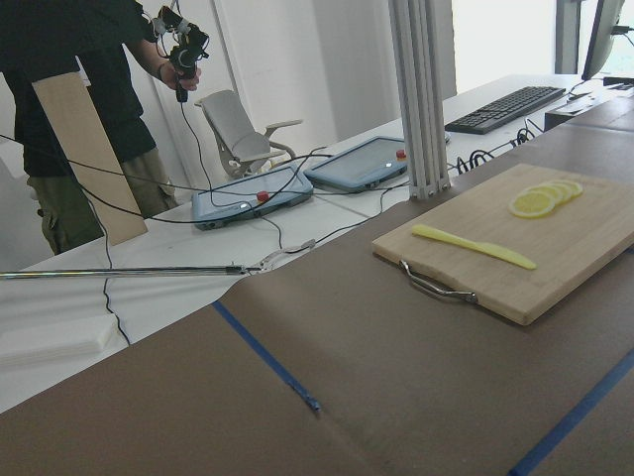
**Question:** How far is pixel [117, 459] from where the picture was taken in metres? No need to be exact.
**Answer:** 0.42

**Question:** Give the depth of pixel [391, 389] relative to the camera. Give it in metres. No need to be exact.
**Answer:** 0.42

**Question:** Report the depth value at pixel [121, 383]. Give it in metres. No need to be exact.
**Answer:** 0.51

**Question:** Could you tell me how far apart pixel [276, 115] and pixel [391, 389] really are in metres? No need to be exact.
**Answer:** 2.47

